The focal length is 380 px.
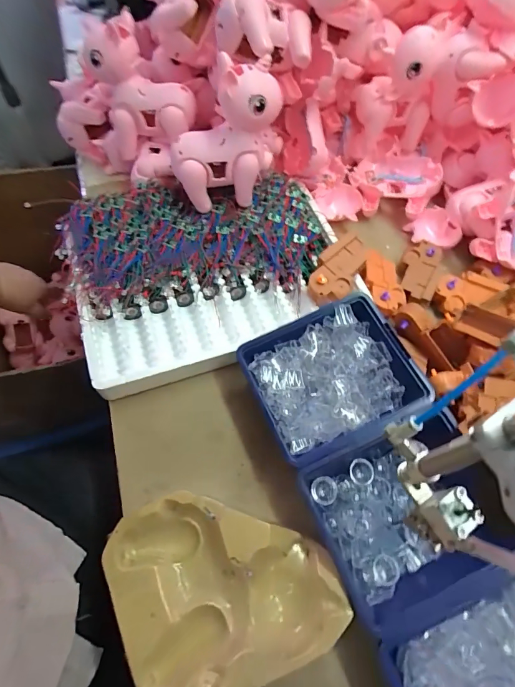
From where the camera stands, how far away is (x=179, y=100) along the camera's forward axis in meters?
0.514

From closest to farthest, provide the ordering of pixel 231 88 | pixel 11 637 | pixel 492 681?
pixel 11 637
pixel 492 681
pixel 231 88

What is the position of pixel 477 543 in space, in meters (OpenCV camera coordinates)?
(0.121, 0.110, 0.209)

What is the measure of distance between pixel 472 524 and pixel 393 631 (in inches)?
6.54

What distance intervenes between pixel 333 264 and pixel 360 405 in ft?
0.577

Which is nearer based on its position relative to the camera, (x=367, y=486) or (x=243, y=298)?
(x=367, y=486)

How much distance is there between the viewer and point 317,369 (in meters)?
0.418

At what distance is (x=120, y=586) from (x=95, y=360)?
22.2 centimetres

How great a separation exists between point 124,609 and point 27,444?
35.8cm

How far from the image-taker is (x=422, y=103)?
537 millimetres

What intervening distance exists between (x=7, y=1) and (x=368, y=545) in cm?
141.9

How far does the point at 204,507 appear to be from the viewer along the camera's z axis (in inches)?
13.93

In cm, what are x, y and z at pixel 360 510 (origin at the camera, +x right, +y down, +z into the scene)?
(10.4, 16.7, 38.0)

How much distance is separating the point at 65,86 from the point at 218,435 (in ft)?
2.157

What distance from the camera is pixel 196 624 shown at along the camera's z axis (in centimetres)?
32.2

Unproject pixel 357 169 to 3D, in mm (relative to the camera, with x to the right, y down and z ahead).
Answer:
(154, -269, 584)

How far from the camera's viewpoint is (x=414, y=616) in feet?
1.016

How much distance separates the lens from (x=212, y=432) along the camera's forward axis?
0.421 meters

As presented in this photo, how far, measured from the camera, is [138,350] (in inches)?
18.17

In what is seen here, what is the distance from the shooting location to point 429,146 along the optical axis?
23.16 inches

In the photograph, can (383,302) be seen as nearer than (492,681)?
No

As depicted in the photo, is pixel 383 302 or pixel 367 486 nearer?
pixel 367 486

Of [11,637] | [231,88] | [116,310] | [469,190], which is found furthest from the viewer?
[469,190]
